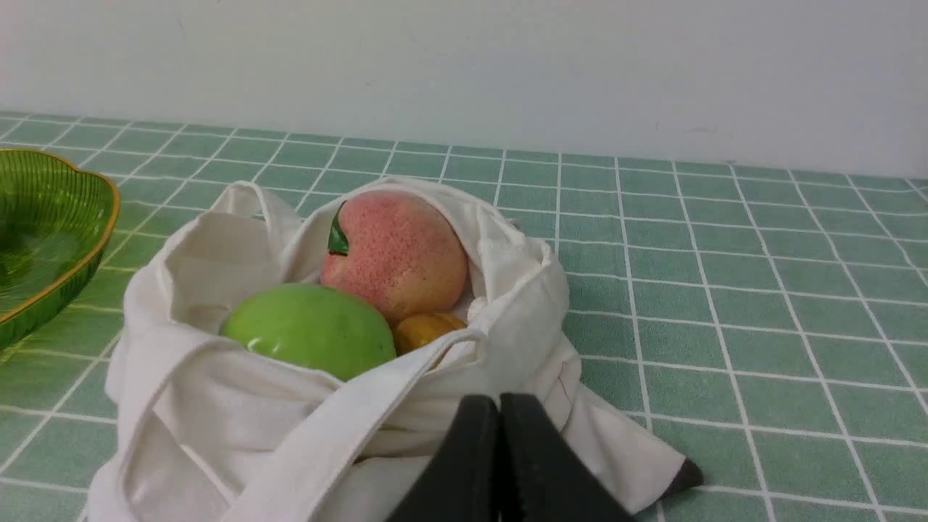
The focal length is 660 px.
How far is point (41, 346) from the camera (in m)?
0.359
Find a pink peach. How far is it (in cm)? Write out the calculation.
Pixel: (394, 251)
Endpoints: (338, 220), (461, 295)
Size in the image = sqrt((461 - 338)^2 + (295 - 220)^2) = 144 px
Real size ≈ 7.5 cm
Distance from the camera = focal length * real size / size in the image = 660 * 7.5 / 144 = 34.4 cm
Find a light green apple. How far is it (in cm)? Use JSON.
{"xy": [311, 329], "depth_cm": 27.3}
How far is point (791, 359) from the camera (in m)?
0.385
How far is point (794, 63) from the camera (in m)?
0.523
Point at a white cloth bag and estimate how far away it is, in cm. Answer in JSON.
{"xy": [240, 421], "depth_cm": 24.6}
